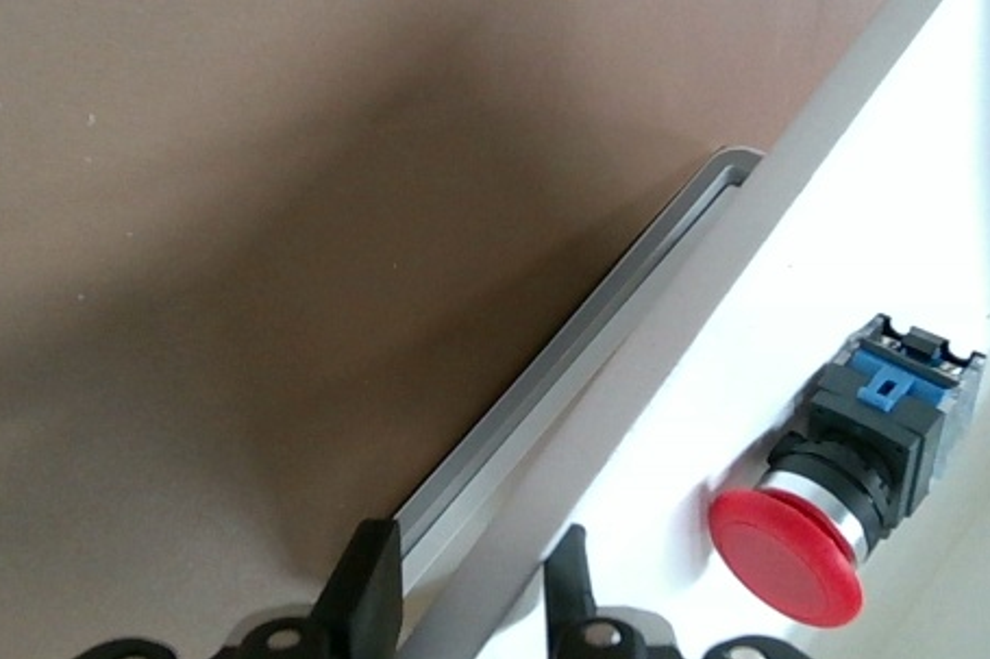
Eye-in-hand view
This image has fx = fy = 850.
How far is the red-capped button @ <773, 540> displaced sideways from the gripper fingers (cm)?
right: 7.3 centimetres
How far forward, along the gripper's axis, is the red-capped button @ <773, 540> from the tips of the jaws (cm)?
4.6 centimetres
